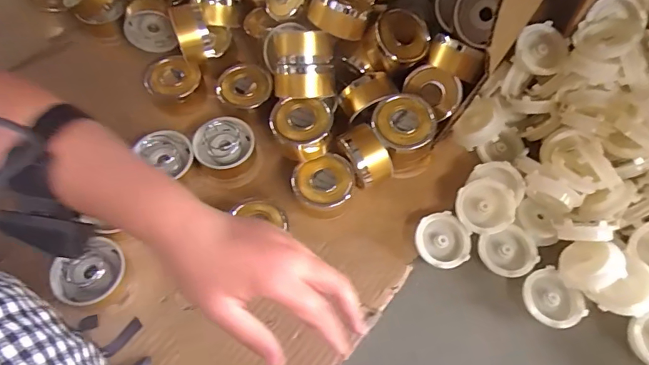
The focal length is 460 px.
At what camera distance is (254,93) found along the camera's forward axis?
544 mm

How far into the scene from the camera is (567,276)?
0.45 metres

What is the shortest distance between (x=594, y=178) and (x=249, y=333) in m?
0.35

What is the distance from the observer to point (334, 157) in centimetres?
50.9

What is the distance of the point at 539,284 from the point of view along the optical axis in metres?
0.47

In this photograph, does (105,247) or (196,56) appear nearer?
(105,247)

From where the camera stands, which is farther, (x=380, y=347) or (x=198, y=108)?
(x=198, y=108)

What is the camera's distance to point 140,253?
0.48 metres

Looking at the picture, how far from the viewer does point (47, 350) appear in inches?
10.32

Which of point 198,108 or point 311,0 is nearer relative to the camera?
point 311,0

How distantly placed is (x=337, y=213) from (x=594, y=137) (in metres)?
0.28

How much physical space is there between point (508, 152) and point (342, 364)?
0.31 m

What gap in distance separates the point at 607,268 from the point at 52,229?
479mm

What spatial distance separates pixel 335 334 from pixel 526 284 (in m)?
0.23

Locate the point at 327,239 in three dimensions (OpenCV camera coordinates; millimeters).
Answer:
(4, 61, 488)

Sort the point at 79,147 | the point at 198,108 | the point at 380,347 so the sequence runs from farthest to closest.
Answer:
the point at 198,108
the point at 380,347
the point at 79,147

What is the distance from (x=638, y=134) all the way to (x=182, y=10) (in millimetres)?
494

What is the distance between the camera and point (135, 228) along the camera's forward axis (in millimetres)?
324

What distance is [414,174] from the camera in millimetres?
526

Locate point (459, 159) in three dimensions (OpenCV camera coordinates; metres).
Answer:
(0.156, -0.027, 0.524)

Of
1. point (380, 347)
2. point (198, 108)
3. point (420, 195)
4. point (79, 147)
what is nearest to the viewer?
point (79, 147)

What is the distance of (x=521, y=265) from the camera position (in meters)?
0.47

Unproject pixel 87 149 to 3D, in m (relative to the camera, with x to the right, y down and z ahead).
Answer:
(-0.174, -0.025, 0.334)
